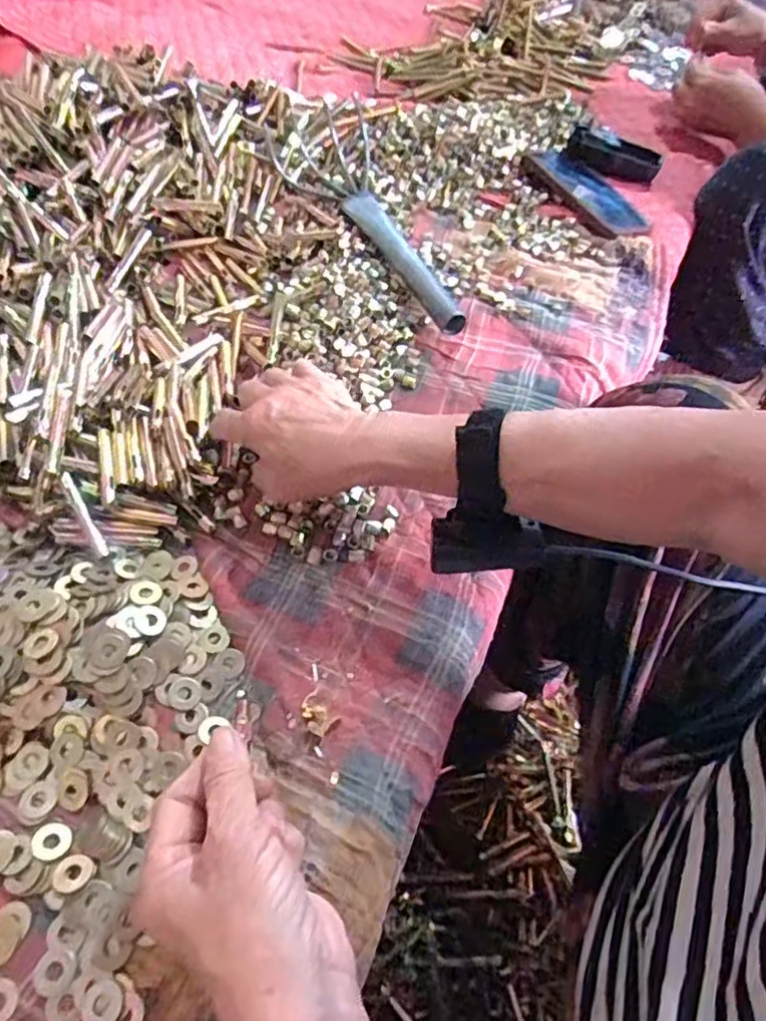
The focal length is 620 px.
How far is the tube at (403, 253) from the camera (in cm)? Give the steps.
Endpoints: (349, 195), (461, 330)
Actual size ~ 17.0 cm
Apparent size = sqrt((461 - 349)**2 + (330 - 195)**2) = 175 px
Depth = focal length * actual size / apparent size = 620 * 17.0 / 175 = 60.2 cm
